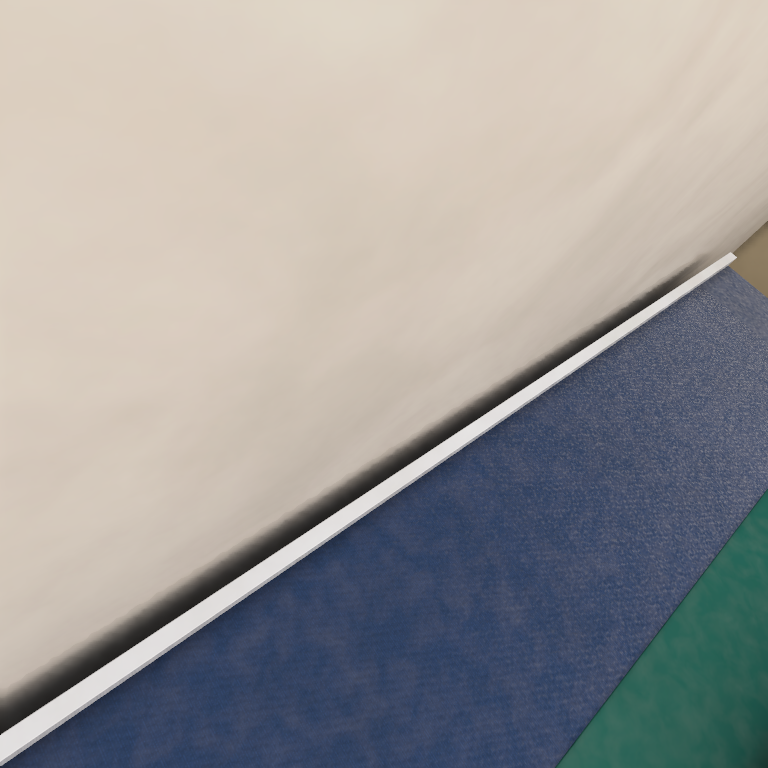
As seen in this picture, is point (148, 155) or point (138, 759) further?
point (138, 759)

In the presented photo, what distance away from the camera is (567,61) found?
363 mm

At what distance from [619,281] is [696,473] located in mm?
521

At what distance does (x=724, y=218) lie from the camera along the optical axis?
4.603 feet

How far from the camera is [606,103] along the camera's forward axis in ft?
1.47

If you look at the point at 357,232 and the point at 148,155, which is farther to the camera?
the point at 357,232

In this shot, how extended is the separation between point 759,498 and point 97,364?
1480 millimetres

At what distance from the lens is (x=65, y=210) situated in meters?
0.22

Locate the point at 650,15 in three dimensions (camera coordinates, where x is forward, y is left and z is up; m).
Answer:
(0.383, -0.209, 0.289)

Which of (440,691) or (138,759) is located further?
(440,691)

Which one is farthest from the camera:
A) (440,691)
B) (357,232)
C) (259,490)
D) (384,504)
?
(384,504)

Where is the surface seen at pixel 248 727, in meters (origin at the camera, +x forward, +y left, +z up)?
(0.750, 0.208, -0.528)

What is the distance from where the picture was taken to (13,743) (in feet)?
2.14

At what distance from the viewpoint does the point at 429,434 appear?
1170 millimetres

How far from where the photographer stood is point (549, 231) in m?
0.61

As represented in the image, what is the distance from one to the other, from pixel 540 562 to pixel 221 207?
37.72 inches

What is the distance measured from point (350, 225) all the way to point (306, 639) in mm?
736

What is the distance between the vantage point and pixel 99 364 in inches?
12.05

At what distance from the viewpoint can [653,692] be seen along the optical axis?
0.91 metres

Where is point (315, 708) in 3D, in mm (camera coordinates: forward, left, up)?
(783, 110, -520)

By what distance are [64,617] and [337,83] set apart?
0.68m

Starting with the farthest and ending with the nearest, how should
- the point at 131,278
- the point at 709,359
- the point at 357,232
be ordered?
1. the point at 709,359
2. the point at 357,232
3. the point at 131,278

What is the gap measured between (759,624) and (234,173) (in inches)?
52.20
